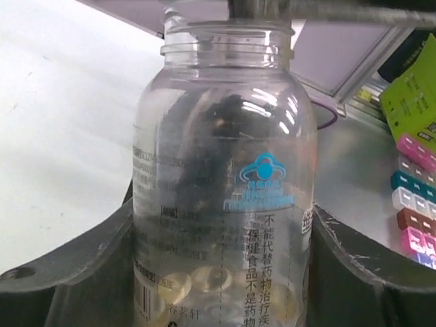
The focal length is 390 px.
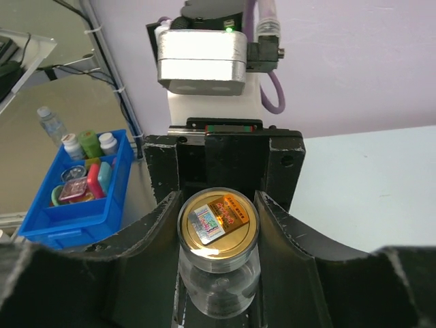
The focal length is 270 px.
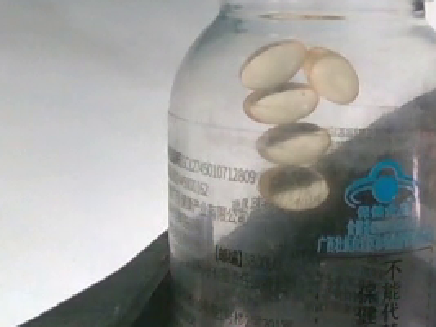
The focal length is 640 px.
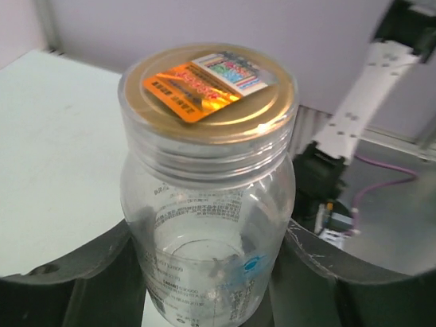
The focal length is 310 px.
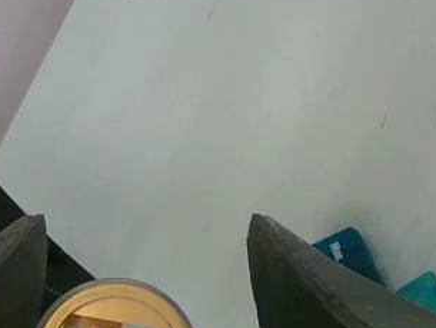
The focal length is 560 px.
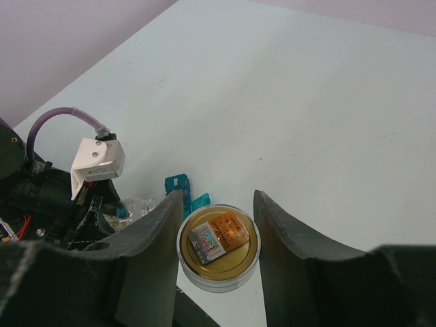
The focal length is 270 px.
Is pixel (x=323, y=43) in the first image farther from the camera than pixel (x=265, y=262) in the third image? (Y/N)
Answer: Y
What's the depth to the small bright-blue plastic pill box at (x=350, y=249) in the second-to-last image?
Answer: approx. 17.0 inches
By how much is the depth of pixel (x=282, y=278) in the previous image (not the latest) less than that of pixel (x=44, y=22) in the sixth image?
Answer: 21.6 inches
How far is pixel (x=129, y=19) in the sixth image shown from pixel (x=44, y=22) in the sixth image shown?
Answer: approx. 9.9 inches
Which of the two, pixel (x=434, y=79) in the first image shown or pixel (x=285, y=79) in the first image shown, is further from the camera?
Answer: pixel (x=434, y=79) in the first image shown
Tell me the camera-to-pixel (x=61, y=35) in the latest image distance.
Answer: approx. 27.6 inches
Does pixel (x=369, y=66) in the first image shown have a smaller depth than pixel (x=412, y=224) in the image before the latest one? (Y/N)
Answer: N
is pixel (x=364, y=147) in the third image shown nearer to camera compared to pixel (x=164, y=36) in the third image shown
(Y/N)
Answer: Y
